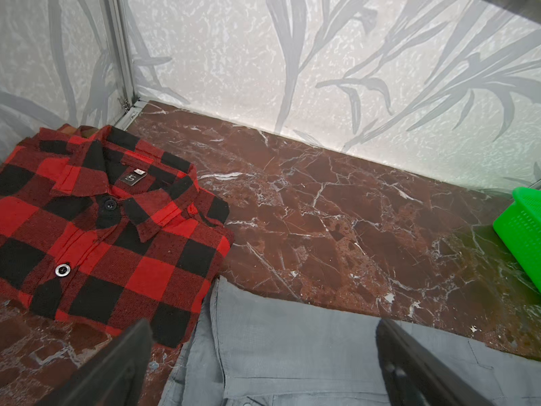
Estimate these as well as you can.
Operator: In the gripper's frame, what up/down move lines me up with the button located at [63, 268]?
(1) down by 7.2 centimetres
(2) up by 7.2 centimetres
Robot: (1) down by 7.2 centimetres
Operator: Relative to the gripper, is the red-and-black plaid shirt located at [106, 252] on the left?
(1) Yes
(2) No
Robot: (1) Yes
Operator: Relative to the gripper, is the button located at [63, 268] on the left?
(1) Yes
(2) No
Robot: (1) Yes
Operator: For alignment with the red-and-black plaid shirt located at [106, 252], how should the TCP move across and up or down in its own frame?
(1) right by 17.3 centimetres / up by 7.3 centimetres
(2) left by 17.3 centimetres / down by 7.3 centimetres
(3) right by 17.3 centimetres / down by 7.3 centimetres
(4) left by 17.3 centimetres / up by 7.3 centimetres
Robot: (2) left by 17.3 centimetres / down by 7.3 centimetres
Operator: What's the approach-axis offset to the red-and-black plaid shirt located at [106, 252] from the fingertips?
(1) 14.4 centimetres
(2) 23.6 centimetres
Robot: (1) 14.4 centimetres
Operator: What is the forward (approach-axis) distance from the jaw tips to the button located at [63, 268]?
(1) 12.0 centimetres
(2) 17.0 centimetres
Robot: (1) 12.0 centimetres
